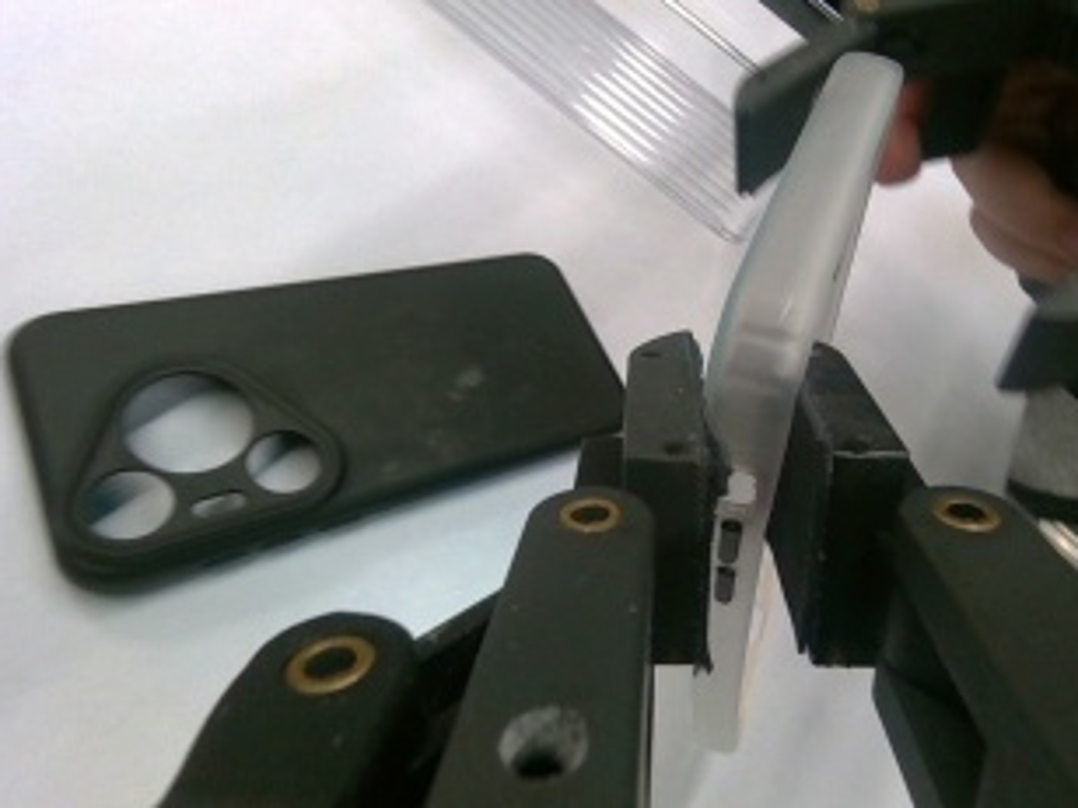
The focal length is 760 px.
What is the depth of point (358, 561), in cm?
20.6
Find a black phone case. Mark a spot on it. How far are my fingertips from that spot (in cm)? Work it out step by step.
Where the fingertips would meet: pixel (718, 402), depth ≈ 11.2 cm
Black phone case: pixel (309, 397), depth ≈ 21.3 cm
Ahead = object depth − fingertip depth = 21.3 − 11.2 = 10.1 cm
Right of the fingertips ≈ -10.6 cm
Down from the fingertips ≈ 0.0 cm
Straight-line distance = √(ahead² + right² + down²) = √(10.1² + (-10.6)² + 0.0²) = 14.6 cm
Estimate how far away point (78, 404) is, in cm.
18.6
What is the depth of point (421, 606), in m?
0.21
